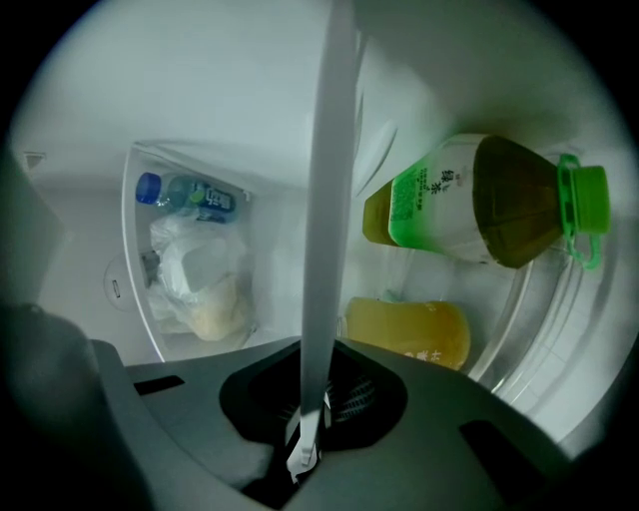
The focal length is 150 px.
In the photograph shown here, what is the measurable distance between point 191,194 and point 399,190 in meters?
0.278

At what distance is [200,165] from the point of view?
159mm

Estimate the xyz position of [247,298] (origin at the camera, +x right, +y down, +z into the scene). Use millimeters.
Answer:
(-196, 112, 380)

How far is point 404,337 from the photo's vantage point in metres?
0.129

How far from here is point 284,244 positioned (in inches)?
14.70

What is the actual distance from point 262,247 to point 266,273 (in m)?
0.074

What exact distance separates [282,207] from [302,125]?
259mm

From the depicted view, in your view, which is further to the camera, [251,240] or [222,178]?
[251,240]

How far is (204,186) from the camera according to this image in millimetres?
197

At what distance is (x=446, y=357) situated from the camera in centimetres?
11.4

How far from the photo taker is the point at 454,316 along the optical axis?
137mm

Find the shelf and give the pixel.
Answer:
(326, 199)

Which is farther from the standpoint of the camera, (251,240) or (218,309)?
(251,240)

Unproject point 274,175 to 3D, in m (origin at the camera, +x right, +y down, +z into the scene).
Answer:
(-0.077, -0.141, 0.233)

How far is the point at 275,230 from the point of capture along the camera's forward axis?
1.209ft

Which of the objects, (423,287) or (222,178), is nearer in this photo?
(222,178)

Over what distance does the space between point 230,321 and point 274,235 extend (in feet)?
0.767

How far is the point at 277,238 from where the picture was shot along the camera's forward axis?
1.221 ft
